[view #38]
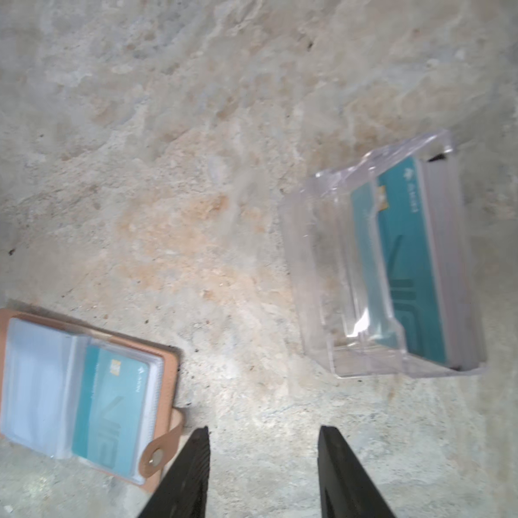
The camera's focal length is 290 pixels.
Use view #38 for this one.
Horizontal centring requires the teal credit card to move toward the right.
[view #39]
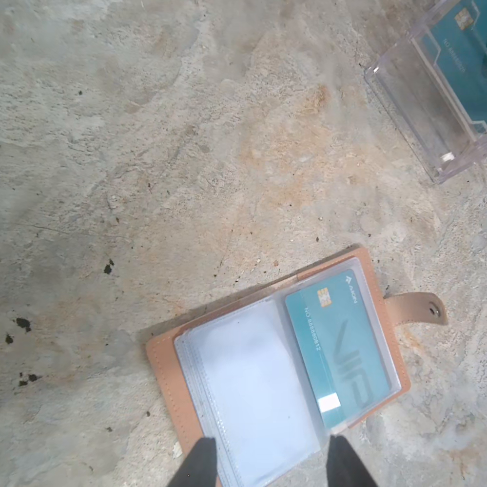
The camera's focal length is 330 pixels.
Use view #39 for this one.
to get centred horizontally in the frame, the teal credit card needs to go left.
